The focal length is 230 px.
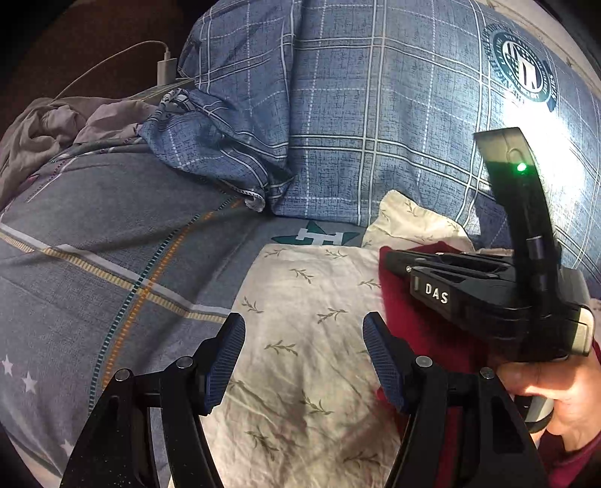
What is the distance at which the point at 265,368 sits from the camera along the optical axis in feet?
0.526

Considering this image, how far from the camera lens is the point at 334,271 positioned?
22.8 centimetres

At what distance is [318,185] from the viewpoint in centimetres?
31.0

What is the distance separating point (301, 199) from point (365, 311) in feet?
0.628

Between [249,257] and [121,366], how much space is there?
18.2cm

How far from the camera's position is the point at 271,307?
0.672ft

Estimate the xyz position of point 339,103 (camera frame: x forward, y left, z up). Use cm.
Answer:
(25.1, -4.7, 19.6)

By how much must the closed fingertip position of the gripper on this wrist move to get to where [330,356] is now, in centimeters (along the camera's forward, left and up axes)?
(3.4, -2.1, -4.2)

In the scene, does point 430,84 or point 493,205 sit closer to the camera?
point 430,84

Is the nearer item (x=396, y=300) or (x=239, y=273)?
(x=396, y=300)

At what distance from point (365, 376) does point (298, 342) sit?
5.9cm

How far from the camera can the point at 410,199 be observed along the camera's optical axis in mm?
274

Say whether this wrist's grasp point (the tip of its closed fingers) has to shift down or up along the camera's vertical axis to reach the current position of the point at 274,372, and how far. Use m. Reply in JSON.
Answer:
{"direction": "down", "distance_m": 0.052}

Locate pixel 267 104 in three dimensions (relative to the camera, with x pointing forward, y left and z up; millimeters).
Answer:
(254, 45, 195)

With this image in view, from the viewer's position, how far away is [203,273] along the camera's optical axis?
0.746ft

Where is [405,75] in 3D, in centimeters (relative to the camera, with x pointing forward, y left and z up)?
(20.9, -13.1, 23.0)

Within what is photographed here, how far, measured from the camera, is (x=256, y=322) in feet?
0.642

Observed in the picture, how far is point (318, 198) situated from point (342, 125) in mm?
107

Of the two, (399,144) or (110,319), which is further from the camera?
(399,144)

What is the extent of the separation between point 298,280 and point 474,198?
253 mm

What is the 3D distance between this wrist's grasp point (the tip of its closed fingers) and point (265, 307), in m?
0.084

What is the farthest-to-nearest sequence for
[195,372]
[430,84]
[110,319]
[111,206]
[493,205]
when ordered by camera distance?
1. [493,205]
2. [430,84]
3. [111,206]
4. [110,319]
5. [195,372]

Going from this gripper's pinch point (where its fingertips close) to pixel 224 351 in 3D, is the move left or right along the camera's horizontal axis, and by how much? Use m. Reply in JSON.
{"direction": "left", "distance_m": 0.032}

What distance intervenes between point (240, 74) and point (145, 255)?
0.283m

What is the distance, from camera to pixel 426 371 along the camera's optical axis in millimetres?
70

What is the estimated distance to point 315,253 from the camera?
0.837ft

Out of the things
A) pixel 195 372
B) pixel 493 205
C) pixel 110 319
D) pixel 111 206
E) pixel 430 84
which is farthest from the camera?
pixel 493 205
